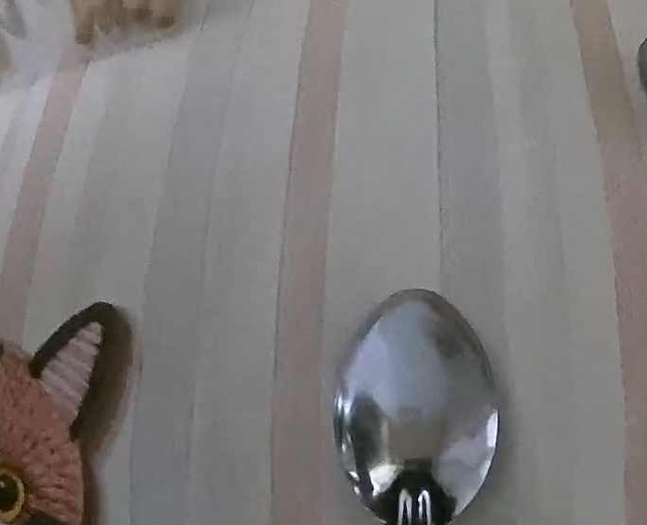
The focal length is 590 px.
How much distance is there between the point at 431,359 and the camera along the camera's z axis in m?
0.128

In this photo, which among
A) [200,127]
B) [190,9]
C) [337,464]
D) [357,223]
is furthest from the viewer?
[190,9]

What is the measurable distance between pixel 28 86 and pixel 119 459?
150 mm

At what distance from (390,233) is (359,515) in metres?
0.070

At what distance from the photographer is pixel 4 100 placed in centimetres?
20.2

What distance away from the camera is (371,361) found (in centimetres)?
13.0

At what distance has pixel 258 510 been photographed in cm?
12.8

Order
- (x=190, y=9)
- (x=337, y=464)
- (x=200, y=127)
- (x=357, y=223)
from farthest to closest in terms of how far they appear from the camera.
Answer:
1. (x=190, y=9)
2. (x=200, y=127)
3. (x=357, y=223)
4. (x=337, y=464)

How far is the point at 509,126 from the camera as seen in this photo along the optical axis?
0.154 metres

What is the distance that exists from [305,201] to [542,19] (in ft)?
0.318

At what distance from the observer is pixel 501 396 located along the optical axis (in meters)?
0.127

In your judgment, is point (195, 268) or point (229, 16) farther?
point (229, 16)

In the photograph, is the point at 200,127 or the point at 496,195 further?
the point at 200,127

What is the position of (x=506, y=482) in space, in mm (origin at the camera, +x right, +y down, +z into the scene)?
(41, 49, 120)

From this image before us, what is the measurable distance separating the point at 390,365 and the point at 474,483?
1.27 inches

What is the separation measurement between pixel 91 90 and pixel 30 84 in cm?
3.5

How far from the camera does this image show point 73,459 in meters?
0.141

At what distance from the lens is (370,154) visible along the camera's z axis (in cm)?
15.7

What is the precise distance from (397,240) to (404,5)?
0.086m

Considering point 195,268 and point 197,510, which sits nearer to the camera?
point 197,510

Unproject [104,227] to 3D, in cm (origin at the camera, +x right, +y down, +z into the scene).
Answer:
(-6.4, -1.3, 16.6)

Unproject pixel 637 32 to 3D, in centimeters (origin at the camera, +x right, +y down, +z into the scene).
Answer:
(9.5, -8.2, 16.2)

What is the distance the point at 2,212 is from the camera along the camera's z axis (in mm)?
179
